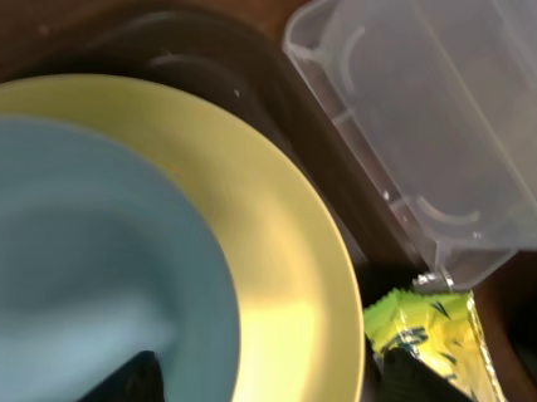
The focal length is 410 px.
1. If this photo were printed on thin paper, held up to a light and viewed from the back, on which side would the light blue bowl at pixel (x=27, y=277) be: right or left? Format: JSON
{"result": "right"}
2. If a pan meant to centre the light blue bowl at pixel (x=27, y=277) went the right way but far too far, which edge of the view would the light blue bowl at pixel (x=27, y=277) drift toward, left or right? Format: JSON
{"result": "right"}
